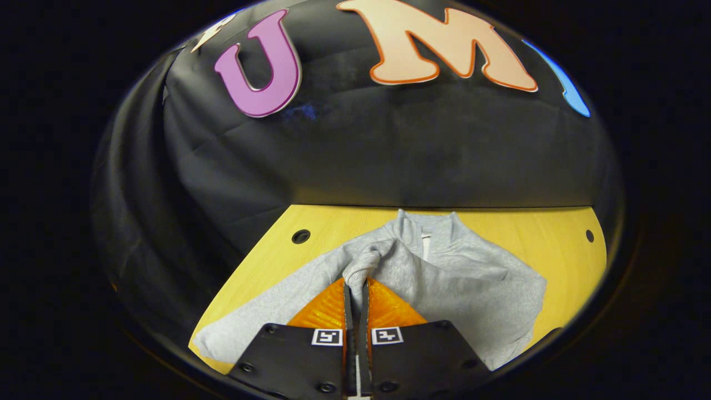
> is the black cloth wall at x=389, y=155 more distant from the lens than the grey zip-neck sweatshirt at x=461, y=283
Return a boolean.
true
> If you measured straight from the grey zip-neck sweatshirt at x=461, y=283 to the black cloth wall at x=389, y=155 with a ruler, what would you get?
Estimated: 30.8 centimetres.
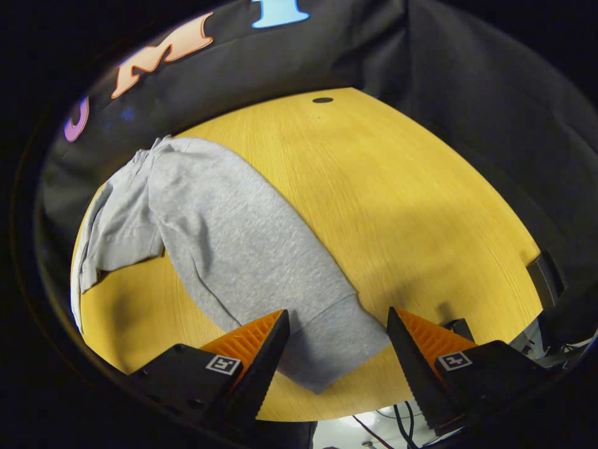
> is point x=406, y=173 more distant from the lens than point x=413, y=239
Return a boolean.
true
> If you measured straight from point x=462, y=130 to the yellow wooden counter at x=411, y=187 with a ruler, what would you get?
Estimated: 48.5 centimetres.
